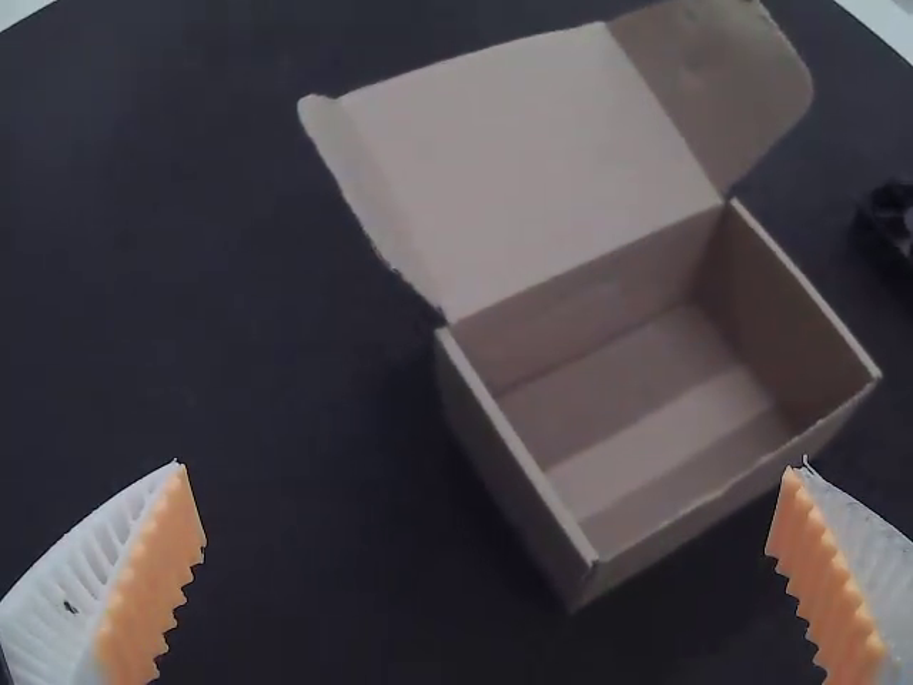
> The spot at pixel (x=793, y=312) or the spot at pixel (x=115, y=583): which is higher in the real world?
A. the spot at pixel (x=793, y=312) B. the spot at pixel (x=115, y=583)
B
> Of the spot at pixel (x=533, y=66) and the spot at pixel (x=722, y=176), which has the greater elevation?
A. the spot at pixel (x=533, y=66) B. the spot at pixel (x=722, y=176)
A
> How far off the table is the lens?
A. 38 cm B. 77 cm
A
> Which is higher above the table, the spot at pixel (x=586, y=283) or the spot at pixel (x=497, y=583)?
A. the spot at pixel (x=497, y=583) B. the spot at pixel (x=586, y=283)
B
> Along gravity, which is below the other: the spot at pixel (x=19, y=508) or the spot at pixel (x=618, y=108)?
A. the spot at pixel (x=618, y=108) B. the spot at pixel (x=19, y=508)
B
